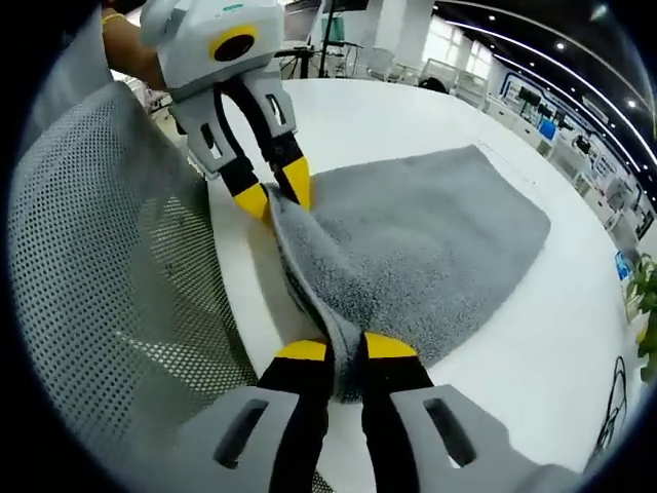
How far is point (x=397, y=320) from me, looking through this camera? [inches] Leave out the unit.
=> 5.2
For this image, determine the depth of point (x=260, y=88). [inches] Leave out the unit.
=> 5.0
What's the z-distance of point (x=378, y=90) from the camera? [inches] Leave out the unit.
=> 22.0
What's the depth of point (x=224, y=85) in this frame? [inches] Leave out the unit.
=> 4.7
